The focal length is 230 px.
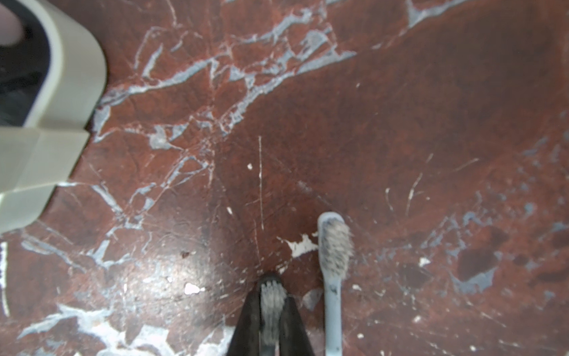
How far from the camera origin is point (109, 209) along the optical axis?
87 millimetres

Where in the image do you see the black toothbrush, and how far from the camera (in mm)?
[271,300], 88 mm

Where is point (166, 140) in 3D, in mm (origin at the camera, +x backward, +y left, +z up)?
(-85, 46, 14)

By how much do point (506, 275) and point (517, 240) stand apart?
15mm

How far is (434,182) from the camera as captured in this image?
9.7cm

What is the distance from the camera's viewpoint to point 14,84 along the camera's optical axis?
0.062m

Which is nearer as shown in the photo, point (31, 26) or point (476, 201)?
point (31, 26)

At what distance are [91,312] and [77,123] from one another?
7.5 cm

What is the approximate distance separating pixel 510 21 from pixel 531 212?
0.071m

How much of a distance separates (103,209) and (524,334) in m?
0.189

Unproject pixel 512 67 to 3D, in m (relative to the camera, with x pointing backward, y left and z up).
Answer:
(-0.092, -0.086, 0.039)

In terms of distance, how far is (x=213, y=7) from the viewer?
79 millimetres

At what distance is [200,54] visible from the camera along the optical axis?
81mm

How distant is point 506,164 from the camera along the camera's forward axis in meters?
0.098

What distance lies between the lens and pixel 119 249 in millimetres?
90

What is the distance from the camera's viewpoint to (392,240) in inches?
3.92

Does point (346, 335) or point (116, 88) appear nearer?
point (116, 88)
